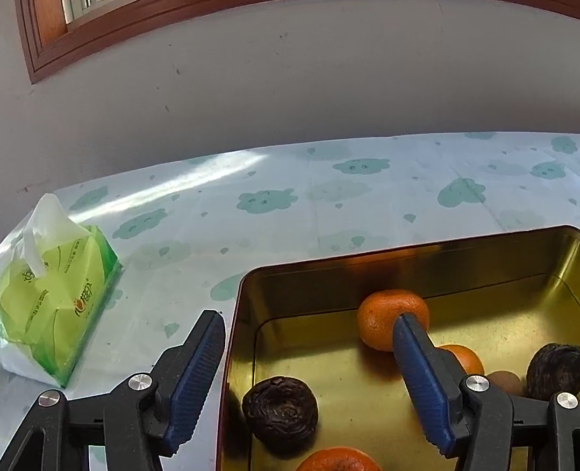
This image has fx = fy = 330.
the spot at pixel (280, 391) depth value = 14.8 centimeters
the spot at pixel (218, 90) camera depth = 53.1 centimeters
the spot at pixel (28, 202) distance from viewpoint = 71.0 centimeters
